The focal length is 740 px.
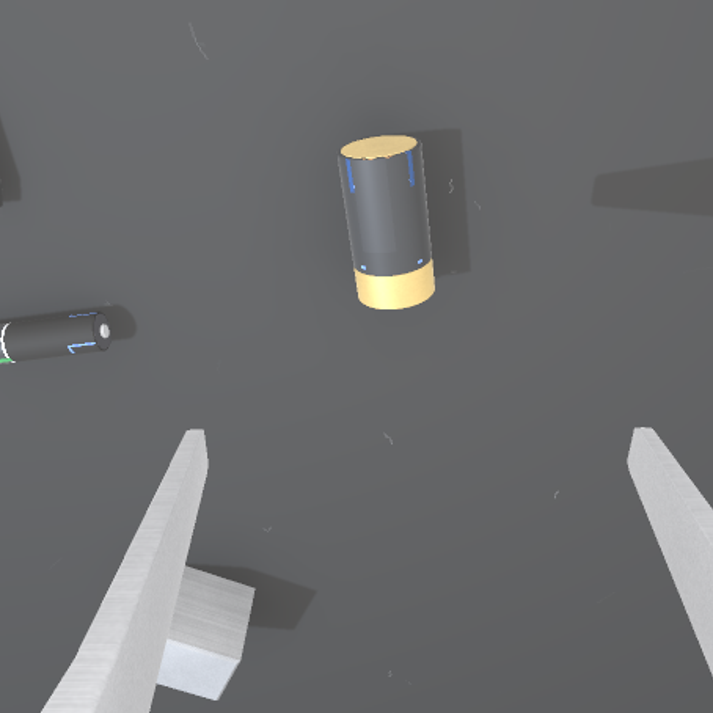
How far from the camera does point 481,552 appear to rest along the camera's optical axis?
1.070 ft

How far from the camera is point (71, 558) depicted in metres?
0.337

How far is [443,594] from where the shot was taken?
0.340 metres

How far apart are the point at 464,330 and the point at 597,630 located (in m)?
0.175

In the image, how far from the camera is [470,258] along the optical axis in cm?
25.5

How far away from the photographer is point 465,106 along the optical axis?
9.00 inches

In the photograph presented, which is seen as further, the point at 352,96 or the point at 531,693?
the point at 531,693

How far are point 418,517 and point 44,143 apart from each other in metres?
0.202

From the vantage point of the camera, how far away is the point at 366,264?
0.233m

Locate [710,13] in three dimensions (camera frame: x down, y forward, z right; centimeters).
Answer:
(-10.2, 21.2, 10.5)

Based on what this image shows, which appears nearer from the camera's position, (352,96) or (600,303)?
(352,96)

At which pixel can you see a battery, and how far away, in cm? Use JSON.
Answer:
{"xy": [387, 220], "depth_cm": 22.2}

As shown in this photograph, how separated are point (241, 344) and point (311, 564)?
11.4cm

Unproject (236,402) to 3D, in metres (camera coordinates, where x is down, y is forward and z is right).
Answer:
(0.018, 0.290, -0.047)

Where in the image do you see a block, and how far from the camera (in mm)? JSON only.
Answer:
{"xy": [206, 633], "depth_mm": 312}

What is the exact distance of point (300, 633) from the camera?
0.357 meters

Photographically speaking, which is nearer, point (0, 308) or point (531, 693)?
point (0, 308)

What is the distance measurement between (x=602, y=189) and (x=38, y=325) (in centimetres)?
20.0

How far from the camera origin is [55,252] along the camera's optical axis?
0.261 m
